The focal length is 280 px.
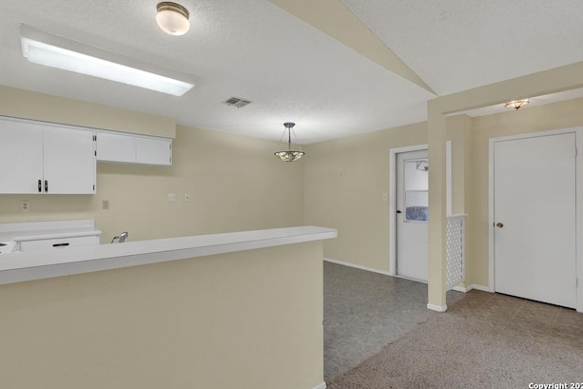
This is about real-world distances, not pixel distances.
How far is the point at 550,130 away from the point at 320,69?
302cm

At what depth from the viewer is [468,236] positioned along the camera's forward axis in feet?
13.1

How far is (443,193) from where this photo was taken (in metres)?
3.13

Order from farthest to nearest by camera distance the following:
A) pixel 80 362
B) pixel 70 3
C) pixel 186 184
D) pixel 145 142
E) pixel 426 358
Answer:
pixel 186 184 > pixel 145 142 > pixel 426 358 > pixel 70 3 > pixel 80 362

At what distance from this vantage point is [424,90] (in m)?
2.98

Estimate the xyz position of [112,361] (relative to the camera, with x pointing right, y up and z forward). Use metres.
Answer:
(-0.72, -0.67, 1.10)

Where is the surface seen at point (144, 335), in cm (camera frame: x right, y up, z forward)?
(-63, -60, 118)

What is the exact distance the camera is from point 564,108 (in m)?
3.31

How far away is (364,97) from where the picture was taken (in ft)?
10.3

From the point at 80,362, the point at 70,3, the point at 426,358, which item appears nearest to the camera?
the point at 80,362

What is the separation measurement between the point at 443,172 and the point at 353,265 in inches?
103

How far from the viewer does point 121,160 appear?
3.46 meters

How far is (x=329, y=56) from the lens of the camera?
7.19 ft

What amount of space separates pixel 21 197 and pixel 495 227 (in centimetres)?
581

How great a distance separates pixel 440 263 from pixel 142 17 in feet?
11.5

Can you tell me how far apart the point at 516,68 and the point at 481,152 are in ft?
5.41

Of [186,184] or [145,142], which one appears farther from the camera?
[186,184]

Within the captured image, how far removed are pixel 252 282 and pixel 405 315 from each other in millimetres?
2286

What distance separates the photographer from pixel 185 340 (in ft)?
4.24

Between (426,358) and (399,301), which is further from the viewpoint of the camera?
(399,301)

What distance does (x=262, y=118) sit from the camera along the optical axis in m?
3.91

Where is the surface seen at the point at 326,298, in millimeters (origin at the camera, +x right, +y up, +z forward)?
(451, -1340, 3605)

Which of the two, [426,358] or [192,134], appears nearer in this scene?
[426,358]
